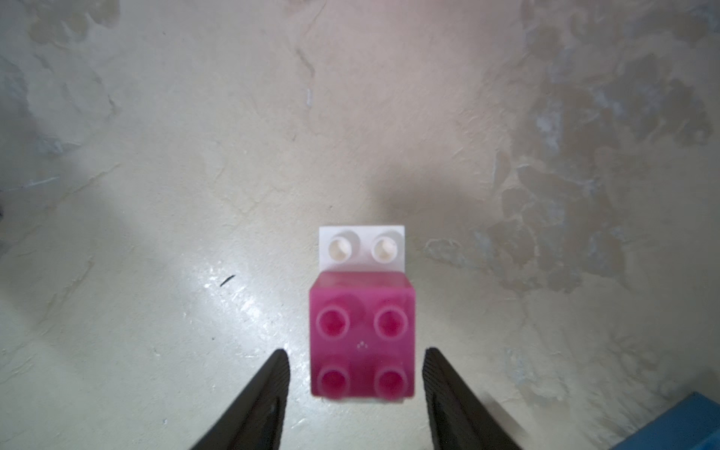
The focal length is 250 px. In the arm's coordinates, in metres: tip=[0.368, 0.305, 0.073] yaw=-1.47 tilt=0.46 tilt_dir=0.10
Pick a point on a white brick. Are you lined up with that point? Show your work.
White brick: pixel (362, 246)
Spot straight below the gripper: (357, 367)
Offset right in the picture: about 0.001 m
Offset up in the picture: about 0.043 m
Picture right, in the arm's axes = (cos(yaw), sin(yaw)) = (cos(-1.47), sin(-1.47)) = (0.101, -0.995)
Picture up, in the arm's axes = (-sin(yaw), cos(yaw)) = (0.995, 0.101)
Move = offset right * picture right + offset up * picture up = 0.001 * (0.101, -0.995) + 0.043 * (0.995, 0.101) = (0.043, 0.003) m
Target = tip + move = (0.368, 0.305) + (0.043, 0.003) = (0.411, 0.308) m
Length of the move = sqrt(0.043^2 + 0.003^2) = 0.043 m
Lined up (within 0.02 m)? 0.043 >= 0.02, so no
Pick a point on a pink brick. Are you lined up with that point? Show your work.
Pink brick: pixel (362, 339)
Spot straight below the gripper: (357, 367)
Offset right in the picture: about 0.001 m
Offset up in the picture: about 0.019 m
Picture right, in the arm's axes = (cos(yaw), sin(yaw)) = (cos(-1.47), sin(-1.47)) = (0.101, -0.995)
Picture up, in the arm's axes = (-sin(yaw), cos(yaw)) = (0.995, 0.101)
Move = offset right * picture right + offset up * picture up = 0.001 * (0.101, -0.995) + 0.019 * (0.995, 0.101) = (0.019, 0.001) m
Target = tip + move = (0.368, 0.305) + (0.019, 0.001) = (0.387, 0.306) m
Length of the move = sqrt(0.019^2 + 0.001^2) = 0.019 m
Lined up (within 0.02 m)? 0.019 < 0.02, so yes
